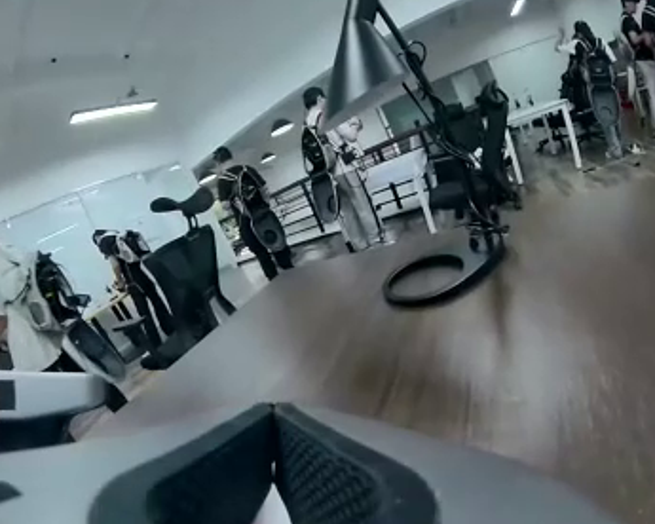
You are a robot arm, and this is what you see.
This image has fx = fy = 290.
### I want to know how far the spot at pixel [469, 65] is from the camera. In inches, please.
150.4

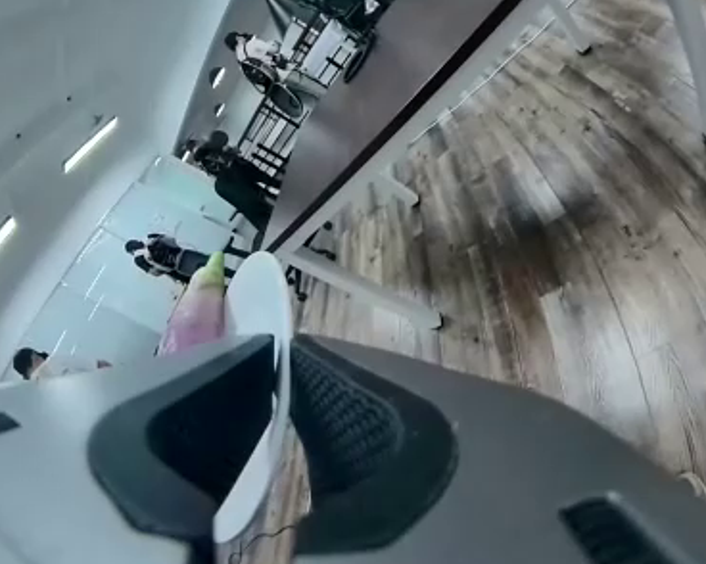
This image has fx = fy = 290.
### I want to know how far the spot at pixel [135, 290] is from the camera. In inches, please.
140.4

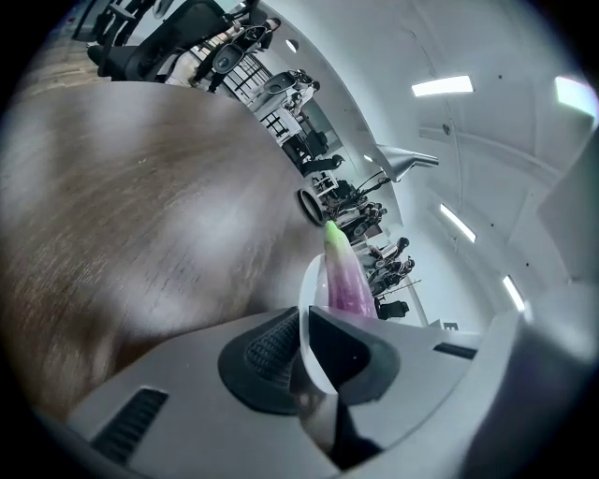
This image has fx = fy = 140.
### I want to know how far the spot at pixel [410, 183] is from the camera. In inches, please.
138.3

